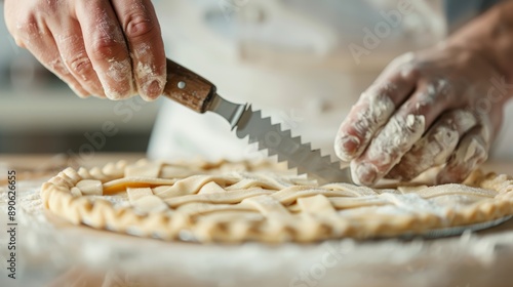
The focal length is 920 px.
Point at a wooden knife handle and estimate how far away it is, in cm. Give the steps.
Location: (188, 87)
Opposite edges: (167, 71), (208, 104)
Span in pixels = sqrt((208 - 167)^2 + (104 - 71)^2) = 53 px
Physical span: about 3.8 cm
Depth = focal length * physical span / span in pixels = 920 * 3.8 / 53 = 66.0 cm
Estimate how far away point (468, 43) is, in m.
0.808
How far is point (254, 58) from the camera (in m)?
0.887
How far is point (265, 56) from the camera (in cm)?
88.7
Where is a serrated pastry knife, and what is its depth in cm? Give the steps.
Location: (252, 125)
Opposite edges: (168, 74), (351, 182)
Span in pixels = sqrt((351 - 168)^2 + (182 - 74)^2) = 212 px
Physical span: about 15.6 cm
Depth = focal length * physical span / span in pixels = 920 * 15.6 / 212 = 67.7 cm
